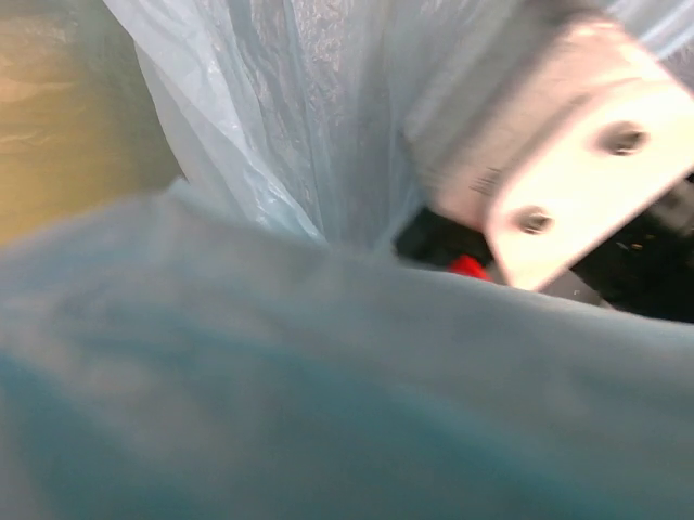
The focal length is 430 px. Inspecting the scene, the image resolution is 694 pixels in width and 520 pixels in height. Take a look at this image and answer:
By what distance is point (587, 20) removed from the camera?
2.49 inches

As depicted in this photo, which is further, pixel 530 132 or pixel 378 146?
pixel 378 146

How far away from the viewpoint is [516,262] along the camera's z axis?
87 millimetres

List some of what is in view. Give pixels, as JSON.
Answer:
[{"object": "plastic bag", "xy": [271, 130]}]

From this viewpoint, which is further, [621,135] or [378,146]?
[378,146]

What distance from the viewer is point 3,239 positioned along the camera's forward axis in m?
0.170

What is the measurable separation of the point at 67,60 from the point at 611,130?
191mm

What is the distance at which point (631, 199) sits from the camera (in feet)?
0.256

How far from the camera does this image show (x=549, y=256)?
87 mm

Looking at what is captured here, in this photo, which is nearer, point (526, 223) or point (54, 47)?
point (526, 223)

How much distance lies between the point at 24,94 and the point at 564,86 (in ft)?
0.614

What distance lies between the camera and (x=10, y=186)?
16.5 centimetres

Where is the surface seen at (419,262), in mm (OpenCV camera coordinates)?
(15, -1, 90)

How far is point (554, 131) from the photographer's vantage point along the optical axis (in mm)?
66

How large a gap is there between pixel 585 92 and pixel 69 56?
0.186 metres

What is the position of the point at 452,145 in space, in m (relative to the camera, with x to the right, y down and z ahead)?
(0.019, -0.023, 0.080)

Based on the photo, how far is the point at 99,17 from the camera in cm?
16.7
